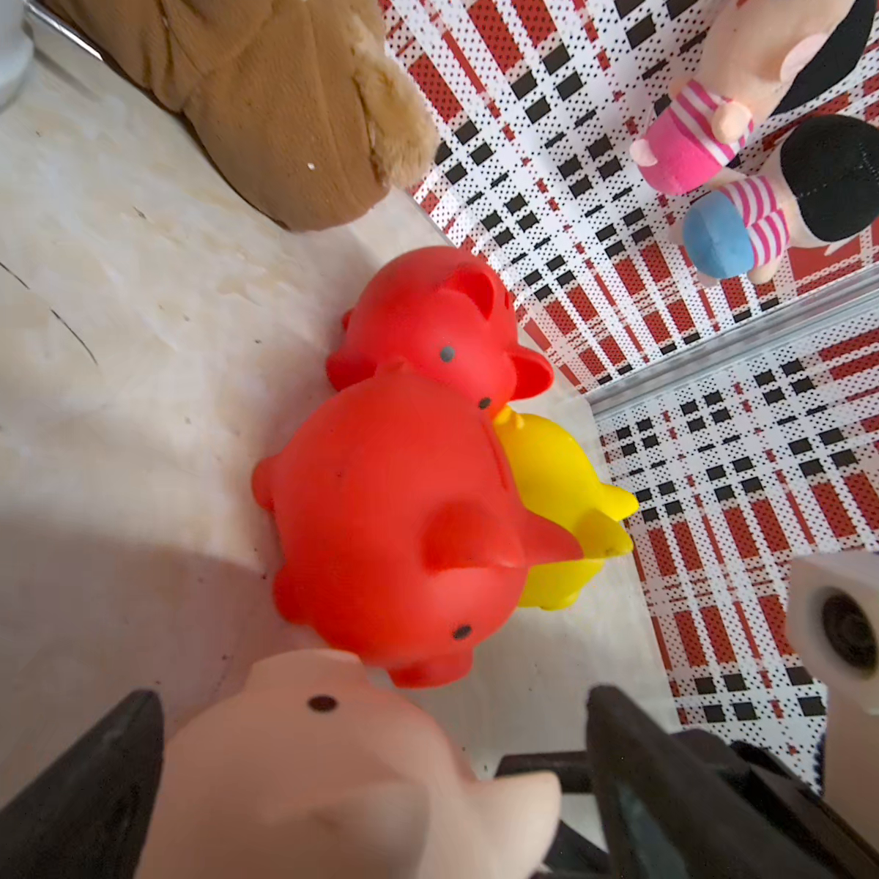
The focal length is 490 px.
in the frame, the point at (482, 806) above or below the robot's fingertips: below
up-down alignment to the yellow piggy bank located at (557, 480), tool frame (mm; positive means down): 70
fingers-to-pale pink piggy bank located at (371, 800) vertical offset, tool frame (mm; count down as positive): 19
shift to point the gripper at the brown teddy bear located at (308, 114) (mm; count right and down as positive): [-31, -110]
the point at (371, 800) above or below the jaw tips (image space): below
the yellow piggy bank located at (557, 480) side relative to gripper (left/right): right
